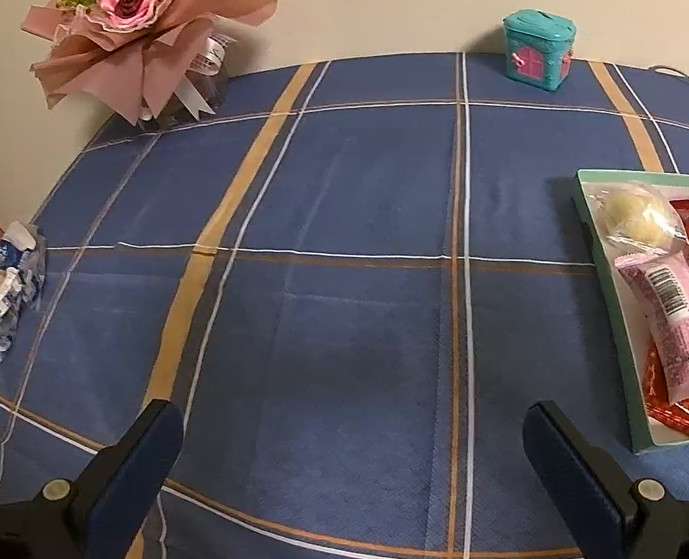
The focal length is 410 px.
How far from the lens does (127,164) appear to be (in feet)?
1.68

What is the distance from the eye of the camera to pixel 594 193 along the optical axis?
0.913 ft

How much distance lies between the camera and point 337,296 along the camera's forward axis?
307 mm

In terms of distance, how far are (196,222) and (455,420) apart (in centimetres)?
31.0

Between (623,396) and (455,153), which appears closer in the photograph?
(623,396)

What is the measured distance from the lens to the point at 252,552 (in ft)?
0.67

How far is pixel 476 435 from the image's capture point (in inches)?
8.87

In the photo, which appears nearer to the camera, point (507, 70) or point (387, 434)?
point (387, 434)

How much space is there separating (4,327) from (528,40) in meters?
0.71

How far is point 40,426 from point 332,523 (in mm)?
293

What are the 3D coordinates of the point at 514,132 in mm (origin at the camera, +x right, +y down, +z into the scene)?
(177, -155, 378)

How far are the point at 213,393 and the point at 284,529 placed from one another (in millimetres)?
113

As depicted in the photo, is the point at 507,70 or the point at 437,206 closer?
the point at 437,206

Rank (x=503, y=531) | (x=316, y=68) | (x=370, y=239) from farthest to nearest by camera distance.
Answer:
(x=316, y=68) > (x=370, y=239) > (x=503, y=531)

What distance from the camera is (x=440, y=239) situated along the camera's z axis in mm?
318

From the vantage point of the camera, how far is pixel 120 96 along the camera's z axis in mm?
399

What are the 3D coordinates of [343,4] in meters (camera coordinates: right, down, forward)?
(-0.003, -0.395, 0.484)

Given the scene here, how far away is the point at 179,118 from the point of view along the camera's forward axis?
21.78 inches

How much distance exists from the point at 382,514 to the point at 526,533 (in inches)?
3.42

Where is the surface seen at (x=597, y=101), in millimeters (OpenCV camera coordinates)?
(309, -221, 391)

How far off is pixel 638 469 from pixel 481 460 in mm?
107

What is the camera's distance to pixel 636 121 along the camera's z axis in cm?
35.8

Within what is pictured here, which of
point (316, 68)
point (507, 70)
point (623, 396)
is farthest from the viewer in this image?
point (316, 68)
